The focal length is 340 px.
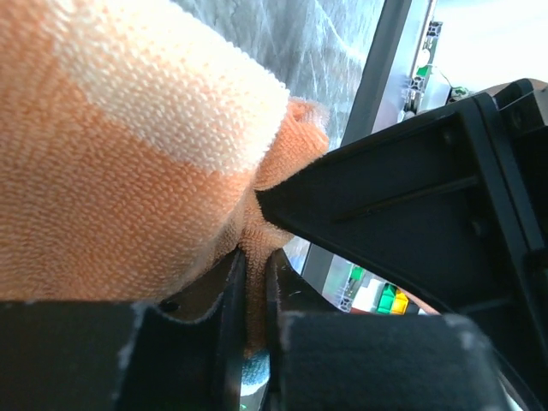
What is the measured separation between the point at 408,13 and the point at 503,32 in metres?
1.125

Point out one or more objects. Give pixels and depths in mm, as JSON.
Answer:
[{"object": "orange towel", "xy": [128, 171], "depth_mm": 69}]

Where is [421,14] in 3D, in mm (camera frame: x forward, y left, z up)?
(527, -237, 307)

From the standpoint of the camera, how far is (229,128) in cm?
7.8

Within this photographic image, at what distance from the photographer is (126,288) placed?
8.0 centimetres

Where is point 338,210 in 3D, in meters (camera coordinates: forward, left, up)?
(0.119, -0.023, -0.001)

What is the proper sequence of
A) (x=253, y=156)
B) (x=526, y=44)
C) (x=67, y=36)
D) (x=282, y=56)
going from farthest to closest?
(x=526, y=44) > (x=282, y=56) > (x=253, y=156) > (x=67, y=36)

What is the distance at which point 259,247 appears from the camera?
0.124m

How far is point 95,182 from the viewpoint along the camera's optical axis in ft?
0.220

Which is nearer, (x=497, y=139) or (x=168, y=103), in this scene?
(x=168, y=103)

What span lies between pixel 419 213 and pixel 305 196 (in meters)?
0.039

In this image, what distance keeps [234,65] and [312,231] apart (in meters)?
0.065

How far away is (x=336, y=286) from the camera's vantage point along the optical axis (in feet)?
1.880

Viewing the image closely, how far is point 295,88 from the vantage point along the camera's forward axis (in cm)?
16.6

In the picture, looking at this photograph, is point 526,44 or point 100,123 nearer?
point 100,123

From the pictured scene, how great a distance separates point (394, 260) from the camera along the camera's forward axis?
115mm

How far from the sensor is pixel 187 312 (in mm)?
71

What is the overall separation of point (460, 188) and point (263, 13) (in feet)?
0.293
